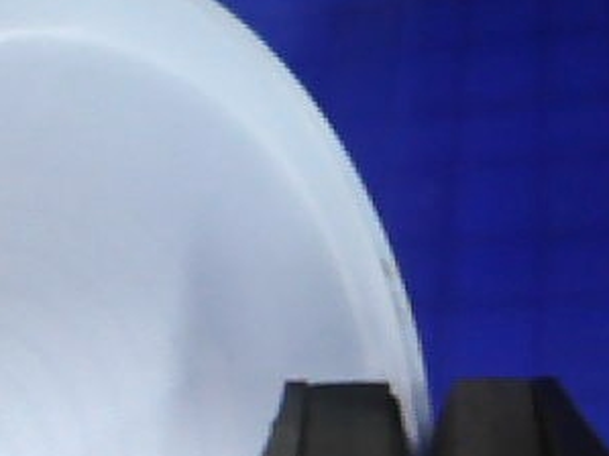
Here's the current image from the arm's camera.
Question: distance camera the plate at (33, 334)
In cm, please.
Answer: That's 15.9 centimetres.

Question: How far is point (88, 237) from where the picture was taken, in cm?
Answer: Close to 15.5 centimetres.

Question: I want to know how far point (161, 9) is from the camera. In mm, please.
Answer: It's roughly 139 millimetres from the lens.

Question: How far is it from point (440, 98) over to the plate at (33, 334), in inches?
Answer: Straight line: 10.5 inches.

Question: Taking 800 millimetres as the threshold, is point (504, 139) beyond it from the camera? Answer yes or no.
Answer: no

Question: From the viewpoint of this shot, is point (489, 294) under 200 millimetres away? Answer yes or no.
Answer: no

